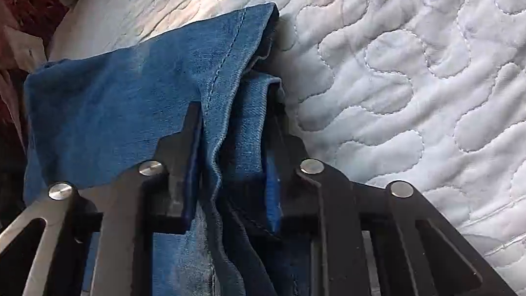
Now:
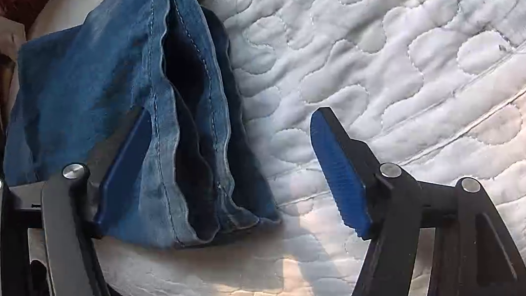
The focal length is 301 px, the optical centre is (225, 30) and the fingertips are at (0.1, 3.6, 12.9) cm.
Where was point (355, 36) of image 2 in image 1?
[523, 57]
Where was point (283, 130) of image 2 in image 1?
[430, 190]
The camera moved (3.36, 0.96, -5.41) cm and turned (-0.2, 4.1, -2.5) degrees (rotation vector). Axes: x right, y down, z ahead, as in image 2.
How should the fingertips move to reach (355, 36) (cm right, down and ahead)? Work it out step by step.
In image 1: (523, 57)
Lens distortion: too large to triangulate
Estimated depth ≈ 11.9 cm
Right of the camera ≈ 5.5 cm
Down from the camera ≈ 0.3 cm
Offset = (right, down, depth) - fingertips = (5.5, 0.3, 11.9) - (0.1, 3.6, 12.9) = (5.4, -3.3, -1.0) cm
If I closed now, would that point be between the fingertips? no
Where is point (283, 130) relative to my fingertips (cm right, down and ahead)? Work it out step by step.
In image 1: (430, 190)
Lens distortion: too large to triangulate
Estimated depth ≈ 13.0 cm
Right of the camera ≈ 2.6 cm
Down from the camera ≈ 4.6 cm
Offset = (right, down, depth) - fingertips = (2.6, 4.6, 13.0) - (0.1, 3.6, 12.9) = (2.5, 1.0, 0.1) cm
If I closed now, would that point be between the fingertips? maybe
